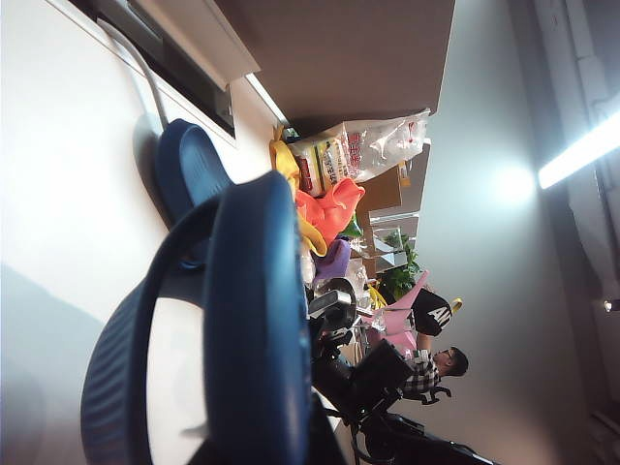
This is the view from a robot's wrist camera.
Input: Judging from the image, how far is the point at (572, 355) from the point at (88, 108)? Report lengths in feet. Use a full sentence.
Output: The vector from the point at (572, 355) to the point at (88, 108) has a length of 15.5 ft.
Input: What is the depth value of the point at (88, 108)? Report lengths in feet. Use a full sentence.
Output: The point at (88, 108) lies at roughly 1.1 ft from the camera.
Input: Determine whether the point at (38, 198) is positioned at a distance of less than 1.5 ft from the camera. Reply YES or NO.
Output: YES
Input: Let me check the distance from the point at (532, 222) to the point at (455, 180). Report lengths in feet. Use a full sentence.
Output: The real-world distance between the point at (532, 222) and the point at (455, 180) is approximately 2.6 ft.
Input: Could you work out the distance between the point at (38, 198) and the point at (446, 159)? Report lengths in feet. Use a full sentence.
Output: The straight-line distance between the point at (38, 198) and the point at (446, 159) is 13.9 ft.
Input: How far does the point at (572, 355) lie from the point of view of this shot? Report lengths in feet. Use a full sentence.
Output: Along the camera's viewing axis, the point at (572, 355) is 13.5 ft out.
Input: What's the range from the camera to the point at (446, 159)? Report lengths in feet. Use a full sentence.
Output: The camera is separated from the point at (446, 159) by 13.8 ft.
